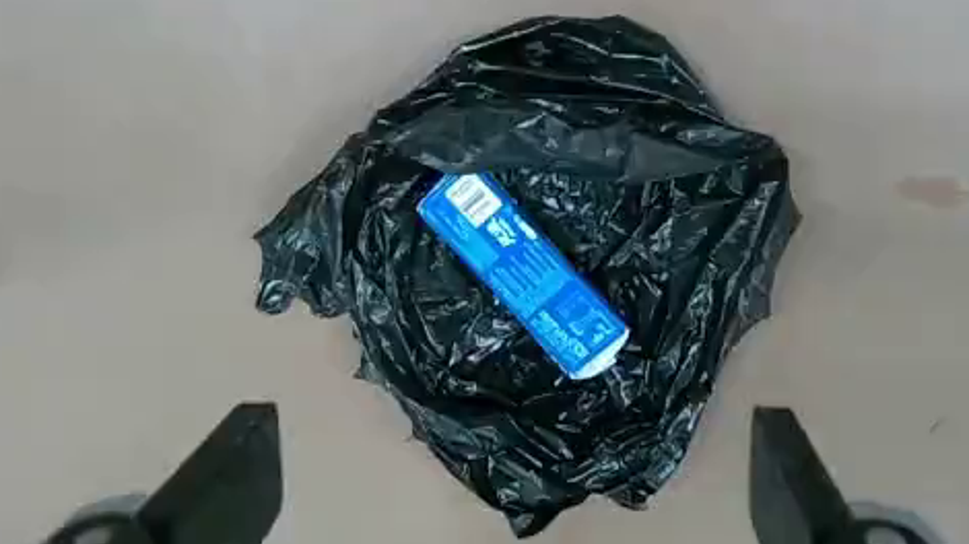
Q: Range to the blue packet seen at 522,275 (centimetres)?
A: 58 centimetres.
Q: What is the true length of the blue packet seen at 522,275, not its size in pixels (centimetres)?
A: 19 centimetres.
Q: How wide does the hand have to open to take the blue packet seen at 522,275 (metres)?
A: 0.06 metres.
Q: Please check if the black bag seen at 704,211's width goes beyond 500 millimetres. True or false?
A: False.
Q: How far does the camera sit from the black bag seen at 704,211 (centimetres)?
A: 63 centimetres.
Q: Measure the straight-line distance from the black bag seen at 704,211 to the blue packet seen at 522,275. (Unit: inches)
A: 6 inches.
